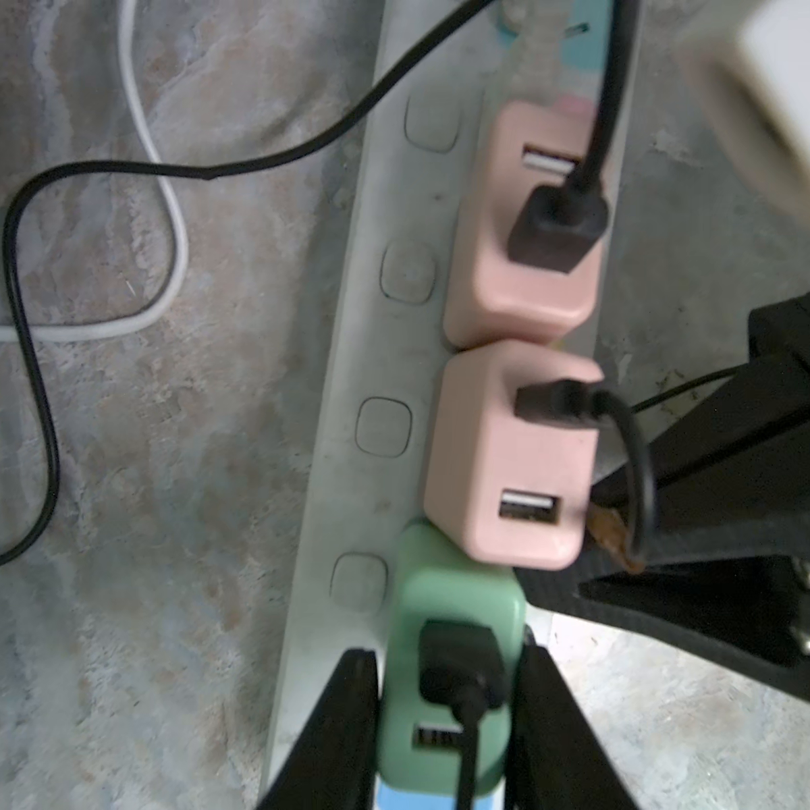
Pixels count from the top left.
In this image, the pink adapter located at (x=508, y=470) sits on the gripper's right.
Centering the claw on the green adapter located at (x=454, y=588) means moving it 0.00 metres right and 0.02 metres up.
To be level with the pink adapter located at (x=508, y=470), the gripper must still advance 0.01 metres.
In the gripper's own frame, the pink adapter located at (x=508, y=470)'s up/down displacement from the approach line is 0.04 metres up.
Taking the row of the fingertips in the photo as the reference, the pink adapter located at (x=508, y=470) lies above it.
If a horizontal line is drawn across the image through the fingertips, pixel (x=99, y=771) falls below it.
